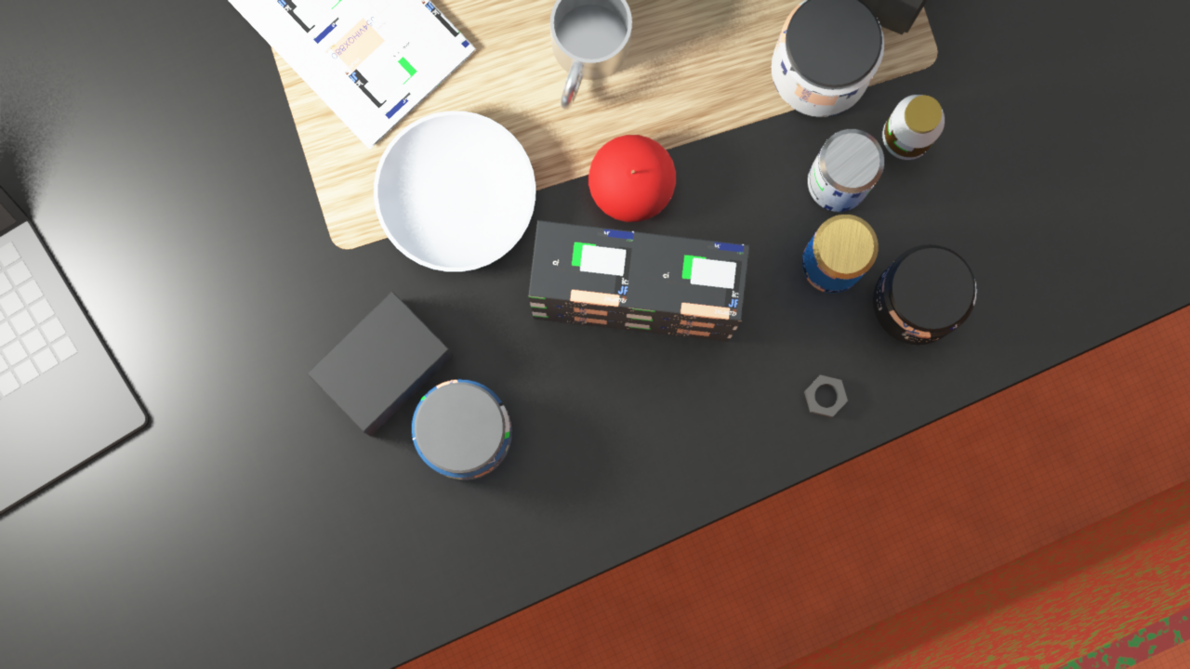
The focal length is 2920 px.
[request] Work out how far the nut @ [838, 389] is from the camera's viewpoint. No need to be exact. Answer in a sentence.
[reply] Its depth is about 2.5 m.
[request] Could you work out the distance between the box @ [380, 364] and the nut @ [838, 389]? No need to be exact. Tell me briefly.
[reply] Around 0.4 m.
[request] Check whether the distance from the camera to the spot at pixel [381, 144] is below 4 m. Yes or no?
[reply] yes
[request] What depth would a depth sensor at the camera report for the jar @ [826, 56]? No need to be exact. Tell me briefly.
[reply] 2.4 m, roughly.
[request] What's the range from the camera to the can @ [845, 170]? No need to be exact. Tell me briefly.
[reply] 2.4 m from the camera.
